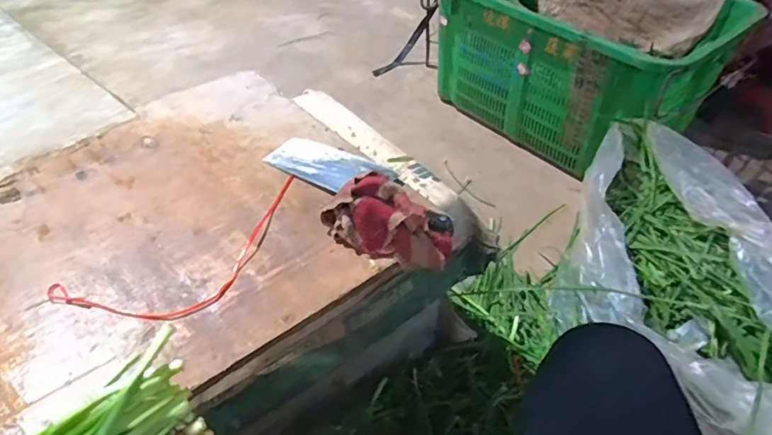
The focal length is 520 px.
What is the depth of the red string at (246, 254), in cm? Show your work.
Opposite edges: (46, 291), (295, 177)
Actual size ≈ 30.2 cm
Size in pixels = √((295 − 46)² + (291 − 177)²) = 274 px
Distance = focal length × actual size ÷ size in pixels = 520 × 30.2 ÷ 274 = 57.3 cm
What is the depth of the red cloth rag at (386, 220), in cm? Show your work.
Opposite edges: (337, 192), (444, 264)
Actual size ≈ 14.5 cm
Size in pixels = √((444 − 337)² + (264 − 192)²) = 129 px
Distance = focal length × actual size ÷ size in pixels = 520 × 14.5 ÷ 129 = 58.4 cm
